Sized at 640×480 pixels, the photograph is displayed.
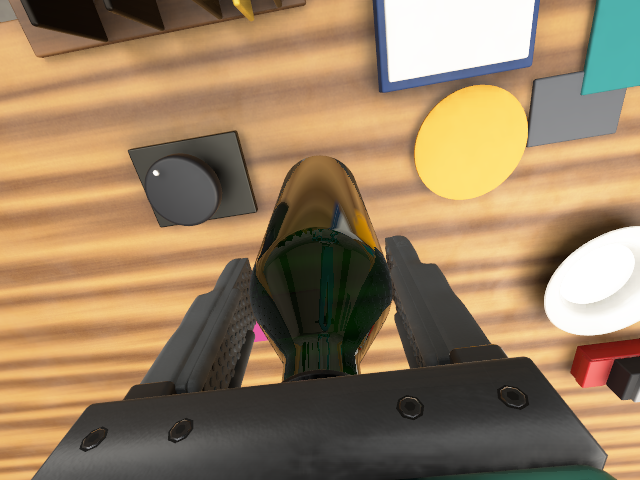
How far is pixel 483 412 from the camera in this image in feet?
0.171

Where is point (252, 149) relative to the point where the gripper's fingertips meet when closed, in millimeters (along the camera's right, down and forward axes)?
(-68, -108, 158)

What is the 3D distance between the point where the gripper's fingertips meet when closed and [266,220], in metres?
0.205

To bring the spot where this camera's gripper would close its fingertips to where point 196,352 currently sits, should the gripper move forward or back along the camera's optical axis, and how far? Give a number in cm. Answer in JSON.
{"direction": "back", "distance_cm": 6.0}

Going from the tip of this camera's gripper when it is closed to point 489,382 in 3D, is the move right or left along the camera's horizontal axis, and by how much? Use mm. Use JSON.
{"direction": "right", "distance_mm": 31}

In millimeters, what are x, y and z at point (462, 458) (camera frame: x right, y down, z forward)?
(22, 33, 46)

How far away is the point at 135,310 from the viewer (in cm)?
39.9

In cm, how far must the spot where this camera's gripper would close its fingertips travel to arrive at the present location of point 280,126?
20.0

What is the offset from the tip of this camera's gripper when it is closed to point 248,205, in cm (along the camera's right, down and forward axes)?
(-7.6, -5.3, 17.4)

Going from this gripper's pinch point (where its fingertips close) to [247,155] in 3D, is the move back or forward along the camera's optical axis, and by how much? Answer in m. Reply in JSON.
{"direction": "forward", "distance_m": 0.161}

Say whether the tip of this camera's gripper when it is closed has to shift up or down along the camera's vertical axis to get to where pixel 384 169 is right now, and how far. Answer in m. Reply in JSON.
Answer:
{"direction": "up", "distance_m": 0.090}

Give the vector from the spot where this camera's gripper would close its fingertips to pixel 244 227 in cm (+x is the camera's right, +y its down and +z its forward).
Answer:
(-8.6, -3.0, 19.6)

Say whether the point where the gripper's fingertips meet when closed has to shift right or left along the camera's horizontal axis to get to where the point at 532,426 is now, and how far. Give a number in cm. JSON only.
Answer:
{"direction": "right", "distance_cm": 3.4}

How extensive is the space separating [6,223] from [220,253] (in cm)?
23.7

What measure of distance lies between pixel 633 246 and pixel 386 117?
322 mm

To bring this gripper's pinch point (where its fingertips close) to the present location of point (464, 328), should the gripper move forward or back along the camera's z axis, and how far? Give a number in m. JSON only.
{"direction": "back", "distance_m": 0.070}

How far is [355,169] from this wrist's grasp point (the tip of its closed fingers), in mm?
194

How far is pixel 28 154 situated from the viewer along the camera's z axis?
312mm

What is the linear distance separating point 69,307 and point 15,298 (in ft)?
0.211

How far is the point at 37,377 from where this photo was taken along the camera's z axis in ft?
1.480
